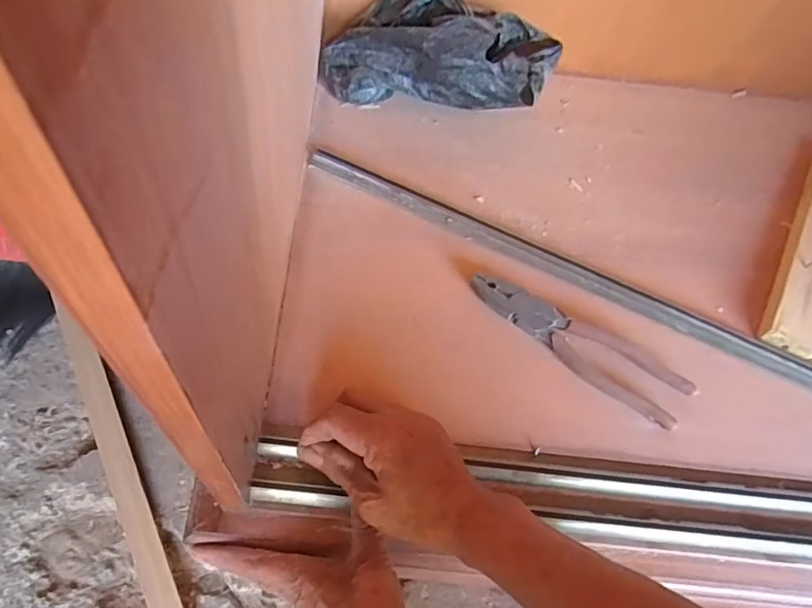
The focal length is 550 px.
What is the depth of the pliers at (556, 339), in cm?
46.2
